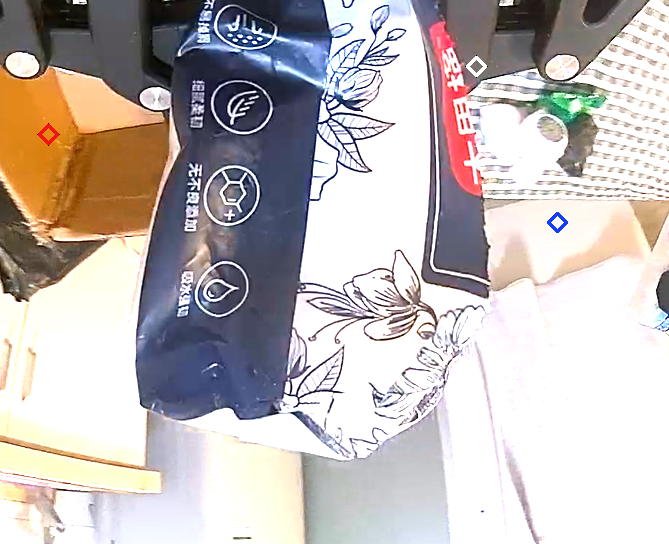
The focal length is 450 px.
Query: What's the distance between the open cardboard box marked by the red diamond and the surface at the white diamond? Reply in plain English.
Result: As the crow flies, the open cardboard box marked by the red diamond to the surface at the white diamond is 42.8 cm.
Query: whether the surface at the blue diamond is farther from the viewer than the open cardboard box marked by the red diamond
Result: yes
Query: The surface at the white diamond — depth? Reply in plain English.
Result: The range from the camera to the surface at the white diamond is 7.5 cm.
